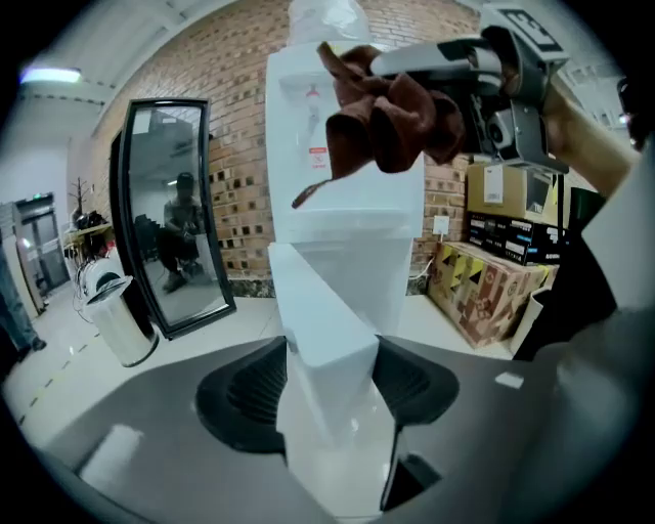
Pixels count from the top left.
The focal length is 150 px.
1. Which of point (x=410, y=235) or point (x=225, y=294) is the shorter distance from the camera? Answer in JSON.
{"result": "point (x=410, y=235)"}
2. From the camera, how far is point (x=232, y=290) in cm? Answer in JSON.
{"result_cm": 84.1}
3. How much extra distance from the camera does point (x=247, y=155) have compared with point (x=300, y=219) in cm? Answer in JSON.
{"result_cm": 32.1}
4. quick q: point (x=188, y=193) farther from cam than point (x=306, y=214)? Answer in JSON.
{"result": true}
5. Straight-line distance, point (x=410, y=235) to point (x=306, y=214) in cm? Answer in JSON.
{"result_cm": 21.0}
